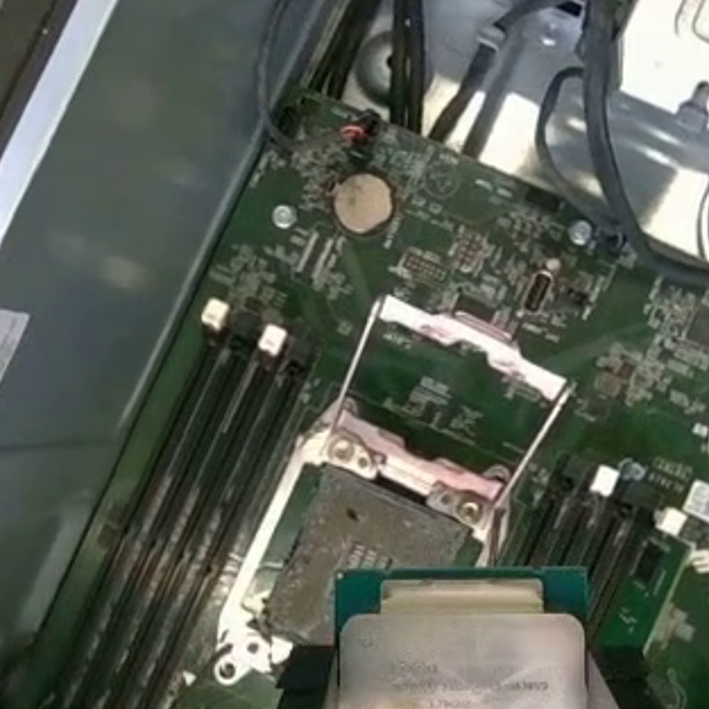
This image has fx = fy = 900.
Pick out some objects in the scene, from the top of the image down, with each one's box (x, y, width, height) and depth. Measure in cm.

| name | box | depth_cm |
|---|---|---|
| black cable | [535, 68, 79, 163] | 31.9 |
| black RAM slot | [505, 482, 61, 84] | 29.5 |
| black RAM slot | [532, 489, 57, 77] | 29.5 |
| black RAM slot | [562, 496, 56, 88] | 29.3 |
| black RAM slot | [591, 510, 59, 120] | 29.3 |

